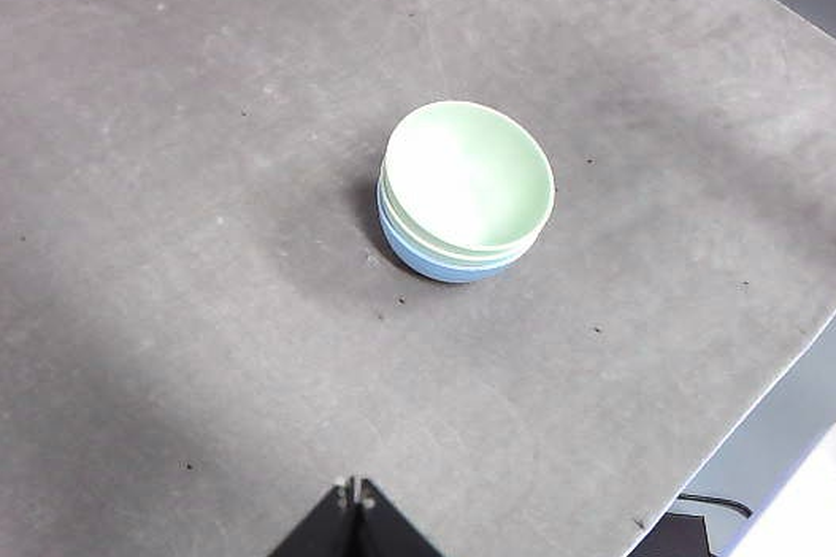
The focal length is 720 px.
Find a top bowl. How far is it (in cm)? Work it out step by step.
Position in the image: (471, 178)
Endpoints: (408, 115), (527, 233)
Apparent size = √((527 - 408)² + (233 - 115)²) = 168 px
Physical size ≈ 13.6 cm
Distance from the camera = focal length × physical size / apparent size = 720 × 13.6 / 168 = 58.3 cm
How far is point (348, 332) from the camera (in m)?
0.583
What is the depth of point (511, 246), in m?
0.557
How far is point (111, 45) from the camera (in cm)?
70.4
